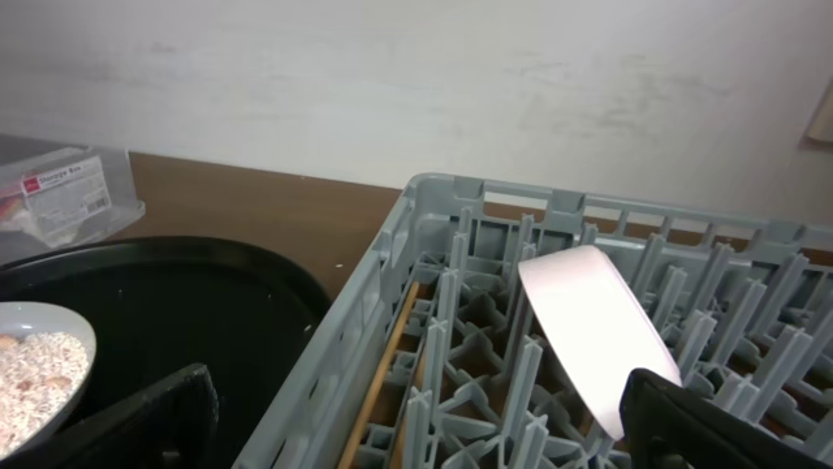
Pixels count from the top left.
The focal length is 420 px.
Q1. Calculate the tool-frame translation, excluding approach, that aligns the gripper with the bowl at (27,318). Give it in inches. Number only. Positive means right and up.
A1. (-12.1, -5.1)

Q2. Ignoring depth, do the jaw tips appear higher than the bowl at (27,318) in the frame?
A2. no

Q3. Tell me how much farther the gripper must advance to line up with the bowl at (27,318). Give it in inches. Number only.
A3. 7.9

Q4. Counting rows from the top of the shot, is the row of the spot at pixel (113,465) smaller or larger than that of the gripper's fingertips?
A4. larger

